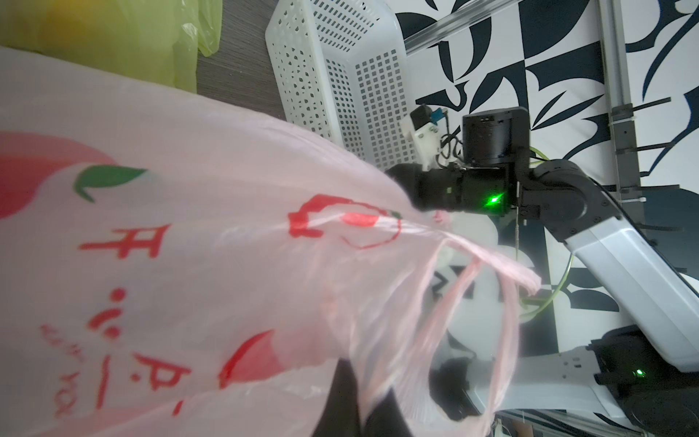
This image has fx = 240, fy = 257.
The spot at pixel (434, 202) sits 31.6 cm from the camera.
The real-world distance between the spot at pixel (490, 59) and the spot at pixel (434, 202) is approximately 55.6 cm.
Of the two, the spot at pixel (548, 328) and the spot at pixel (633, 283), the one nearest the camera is the spot at pixel (633, 283).
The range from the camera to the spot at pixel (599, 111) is 54.4 cm.
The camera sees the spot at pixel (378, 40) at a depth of 42.6 cm.
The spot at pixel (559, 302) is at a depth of 63.0 cm.
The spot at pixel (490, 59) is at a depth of 64.8 cm.
